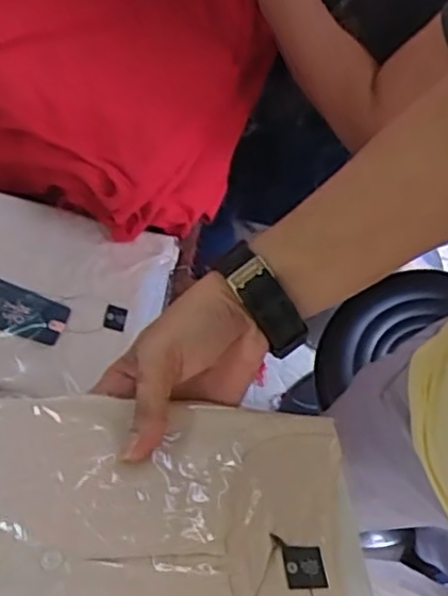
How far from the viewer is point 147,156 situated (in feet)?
2.48

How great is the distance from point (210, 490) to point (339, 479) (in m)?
0.09

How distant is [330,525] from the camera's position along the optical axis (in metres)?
0.39

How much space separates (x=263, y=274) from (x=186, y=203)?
0.39 m

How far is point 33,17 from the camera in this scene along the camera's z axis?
830 mm

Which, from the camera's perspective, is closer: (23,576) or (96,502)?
(23,576)

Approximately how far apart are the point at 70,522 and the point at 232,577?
9.0 cm

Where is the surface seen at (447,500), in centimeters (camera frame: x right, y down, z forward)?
(16.9, 15.3, 49.4)

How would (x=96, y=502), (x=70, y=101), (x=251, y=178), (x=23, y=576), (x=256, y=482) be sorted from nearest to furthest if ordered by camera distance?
1. (x=23, y=576)
2. (x=96, y=502)
3. (x=256, y=482)
4. (x=70, y=101)
5. (x=251, y=178)

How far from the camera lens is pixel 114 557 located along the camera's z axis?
337 mm

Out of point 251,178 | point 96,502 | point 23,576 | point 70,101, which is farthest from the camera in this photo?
point 251,178

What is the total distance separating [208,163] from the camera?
0.82m

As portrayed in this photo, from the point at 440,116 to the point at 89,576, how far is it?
1.003ft

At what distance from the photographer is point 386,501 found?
2.013 feet

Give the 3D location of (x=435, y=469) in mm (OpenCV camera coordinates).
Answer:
(160, 130, 499)

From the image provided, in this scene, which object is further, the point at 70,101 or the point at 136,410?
the point at 70,101

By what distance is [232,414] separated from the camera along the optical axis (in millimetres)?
420

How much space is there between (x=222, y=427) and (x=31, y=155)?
45.4cm

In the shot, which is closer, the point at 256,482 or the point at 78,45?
the point at 256,482

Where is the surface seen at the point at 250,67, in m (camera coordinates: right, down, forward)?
(0.033, -0.258, 0.837)

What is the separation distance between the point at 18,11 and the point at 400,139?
0.58 m

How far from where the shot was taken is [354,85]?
770 mm

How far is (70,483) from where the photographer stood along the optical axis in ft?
1.19
